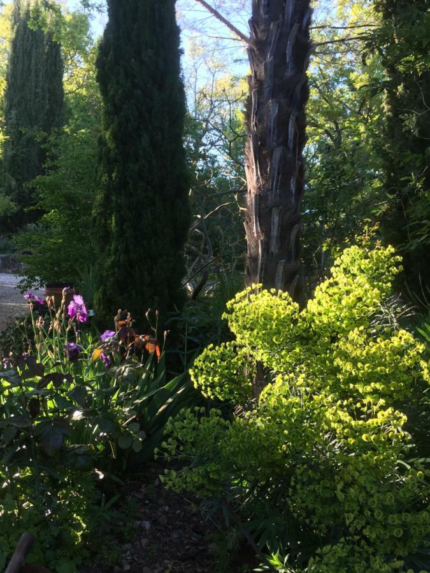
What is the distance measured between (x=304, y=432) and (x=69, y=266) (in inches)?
212

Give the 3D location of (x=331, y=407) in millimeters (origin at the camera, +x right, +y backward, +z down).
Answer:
(441, -2051, 457)

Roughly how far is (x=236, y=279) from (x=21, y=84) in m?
17.9

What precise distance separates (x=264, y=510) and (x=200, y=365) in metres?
0.69

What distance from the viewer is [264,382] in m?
3.36

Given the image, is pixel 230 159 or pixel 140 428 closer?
pixel 140 428

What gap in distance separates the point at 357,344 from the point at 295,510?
0.71 metres

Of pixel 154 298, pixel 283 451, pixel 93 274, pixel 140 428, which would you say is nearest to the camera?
pixel 283 451

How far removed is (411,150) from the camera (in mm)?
6109

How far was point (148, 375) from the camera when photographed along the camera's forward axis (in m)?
3.59

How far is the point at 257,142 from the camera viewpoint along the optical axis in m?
3.73

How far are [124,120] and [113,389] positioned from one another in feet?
9.65

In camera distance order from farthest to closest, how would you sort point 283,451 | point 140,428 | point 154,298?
point 154,298 → point 140,428 → point 283,451

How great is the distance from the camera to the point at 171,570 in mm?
2383

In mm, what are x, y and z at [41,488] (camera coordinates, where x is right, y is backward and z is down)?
(-735, -2301, 858)

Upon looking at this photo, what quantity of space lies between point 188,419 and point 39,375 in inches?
27.1

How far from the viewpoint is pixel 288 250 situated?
3.73m

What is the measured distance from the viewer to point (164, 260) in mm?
4684

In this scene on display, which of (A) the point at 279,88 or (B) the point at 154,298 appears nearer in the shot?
(A) the point at 279,88

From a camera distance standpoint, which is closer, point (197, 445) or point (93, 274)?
point (197, 445)

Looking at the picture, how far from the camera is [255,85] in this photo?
3.77 meters

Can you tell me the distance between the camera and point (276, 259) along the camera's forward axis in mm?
3695

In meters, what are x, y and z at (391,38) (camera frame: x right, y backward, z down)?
(1.92, -5.90, -2.70)
